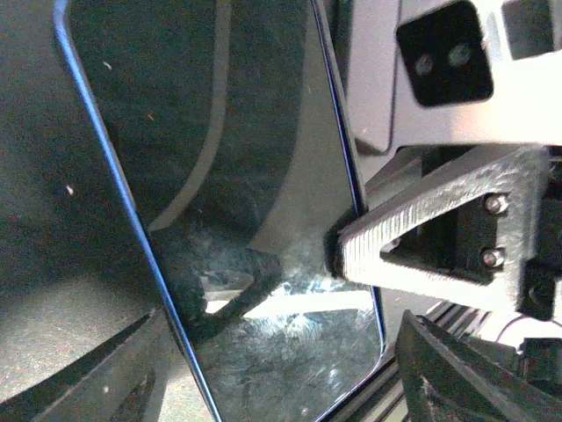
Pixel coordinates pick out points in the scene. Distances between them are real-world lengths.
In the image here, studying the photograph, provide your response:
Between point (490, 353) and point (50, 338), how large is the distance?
18.83 inches

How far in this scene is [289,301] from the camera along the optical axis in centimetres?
11.1

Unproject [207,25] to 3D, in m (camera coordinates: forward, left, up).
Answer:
(0.086, 0.019, 0.047)

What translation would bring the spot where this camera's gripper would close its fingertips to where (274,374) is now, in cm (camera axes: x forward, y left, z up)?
(1.6, 0.3, -1.9)

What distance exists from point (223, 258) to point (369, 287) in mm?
61

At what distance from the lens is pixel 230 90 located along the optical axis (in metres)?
0.091

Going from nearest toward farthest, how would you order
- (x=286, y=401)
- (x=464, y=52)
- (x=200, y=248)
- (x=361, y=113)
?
(x=200, y=248), (x=286, y=401), (x=464, y=52), (x=361, y=113)

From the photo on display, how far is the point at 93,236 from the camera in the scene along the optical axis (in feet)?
0.379

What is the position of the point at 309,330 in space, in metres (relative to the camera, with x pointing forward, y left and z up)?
(0.117, -0.009, -0.039)

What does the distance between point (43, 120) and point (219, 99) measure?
0.058 metres

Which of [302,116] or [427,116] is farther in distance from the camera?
[427,116]

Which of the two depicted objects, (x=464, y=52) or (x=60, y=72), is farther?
(x=464, y=52)

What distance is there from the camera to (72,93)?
109mm

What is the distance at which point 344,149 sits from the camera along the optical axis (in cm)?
11.3

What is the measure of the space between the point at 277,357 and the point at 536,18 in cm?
15.0

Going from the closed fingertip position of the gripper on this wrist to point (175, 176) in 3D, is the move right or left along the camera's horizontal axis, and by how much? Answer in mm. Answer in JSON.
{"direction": "left", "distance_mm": 28}

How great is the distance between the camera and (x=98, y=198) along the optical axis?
0.383ft

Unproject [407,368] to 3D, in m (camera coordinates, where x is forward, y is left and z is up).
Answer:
(0.089, -0.032, -0.040)

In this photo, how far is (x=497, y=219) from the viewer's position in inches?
5.06

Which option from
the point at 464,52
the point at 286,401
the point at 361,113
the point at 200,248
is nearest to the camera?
the point at 200,248

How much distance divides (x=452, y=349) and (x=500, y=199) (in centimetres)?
7.9

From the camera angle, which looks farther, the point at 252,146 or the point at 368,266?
the point at 368,266

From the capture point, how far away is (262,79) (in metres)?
0.095

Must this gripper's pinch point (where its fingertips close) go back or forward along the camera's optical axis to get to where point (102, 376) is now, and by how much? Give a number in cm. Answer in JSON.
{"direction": "back", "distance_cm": 3.4}

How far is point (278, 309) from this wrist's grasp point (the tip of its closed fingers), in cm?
1.3

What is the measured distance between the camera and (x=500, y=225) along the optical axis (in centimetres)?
12.9

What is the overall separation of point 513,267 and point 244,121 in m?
0.114
